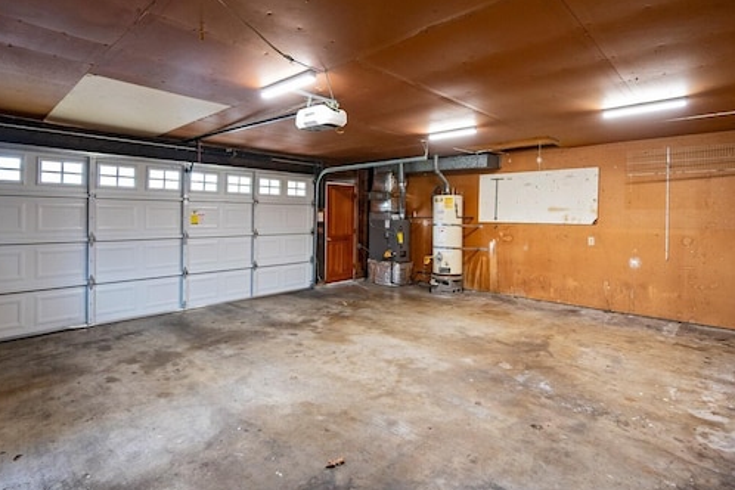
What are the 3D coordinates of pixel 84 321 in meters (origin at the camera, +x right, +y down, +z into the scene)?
(-3.45, 0.92, 4.63)

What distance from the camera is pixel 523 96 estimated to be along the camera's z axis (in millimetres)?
3614

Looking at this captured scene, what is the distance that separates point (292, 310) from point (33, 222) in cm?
332

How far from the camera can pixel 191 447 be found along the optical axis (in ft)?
7.70

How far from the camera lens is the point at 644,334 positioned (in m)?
4.99

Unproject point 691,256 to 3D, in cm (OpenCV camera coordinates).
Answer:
(405, 13, 545)

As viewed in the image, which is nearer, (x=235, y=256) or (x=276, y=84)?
(x=276, y=84)

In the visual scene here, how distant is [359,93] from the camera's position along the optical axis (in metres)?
3.41

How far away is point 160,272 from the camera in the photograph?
5350 millimetres

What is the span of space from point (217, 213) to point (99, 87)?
117 inches

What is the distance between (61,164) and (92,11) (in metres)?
3.21

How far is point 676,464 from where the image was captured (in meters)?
2.45

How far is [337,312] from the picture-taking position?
5795 mm

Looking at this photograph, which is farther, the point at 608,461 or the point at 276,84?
the point at 276,84

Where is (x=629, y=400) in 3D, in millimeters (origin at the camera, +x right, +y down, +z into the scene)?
(1938, 1158, 3219)

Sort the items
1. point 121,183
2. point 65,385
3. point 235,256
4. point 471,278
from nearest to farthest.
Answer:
point 65,385, point 121,183, point 235,256, point 471,278

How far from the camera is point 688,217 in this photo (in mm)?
5448

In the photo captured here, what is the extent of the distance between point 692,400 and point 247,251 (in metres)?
5.57

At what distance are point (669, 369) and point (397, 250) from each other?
181 inches

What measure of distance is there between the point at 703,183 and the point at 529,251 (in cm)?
228

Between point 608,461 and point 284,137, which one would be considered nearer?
point 608,461

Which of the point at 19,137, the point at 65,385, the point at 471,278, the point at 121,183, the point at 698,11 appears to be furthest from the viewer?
the point at 471,278

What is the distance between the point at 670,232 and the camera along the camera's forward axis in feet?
18.3
